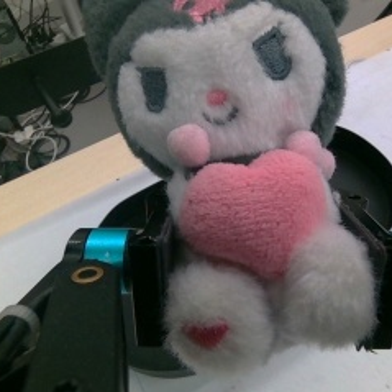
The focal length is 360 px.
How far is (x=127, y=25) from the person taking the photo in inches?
3.01

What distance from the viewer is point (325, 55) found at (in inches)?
2.77

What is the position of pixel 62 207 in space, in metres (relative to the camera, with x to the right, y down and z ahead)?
(-0.131, 0.011, 0.361)

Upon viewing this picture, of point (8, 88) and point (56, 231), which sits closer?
point (8, 88)

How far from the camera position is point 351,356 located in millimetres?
254

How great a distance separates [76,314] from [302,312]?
0.119ft

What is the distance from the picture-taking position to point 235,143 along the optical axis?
6.8cm

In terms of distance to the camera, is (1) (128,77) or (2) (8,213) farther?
(2) (8,213)

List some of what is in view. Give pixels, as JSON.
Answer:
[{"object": "grey-and-white plush toy", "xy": [240, 164]}]

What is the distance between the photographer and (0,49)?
1.379 metres

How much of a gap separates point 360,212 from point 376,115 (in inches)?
14.29

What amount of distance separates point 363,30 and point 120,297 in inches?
24.01

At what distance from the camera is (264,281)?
2.29 inches

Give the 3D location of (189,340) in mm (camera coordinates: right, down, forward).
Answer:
(-1, 24, 59)

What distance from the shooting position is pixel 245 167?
61 millimetres

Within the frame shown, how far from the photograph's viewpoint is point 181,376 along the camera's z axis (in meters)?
0.257

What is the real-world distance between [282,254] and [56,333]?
0.036 metres
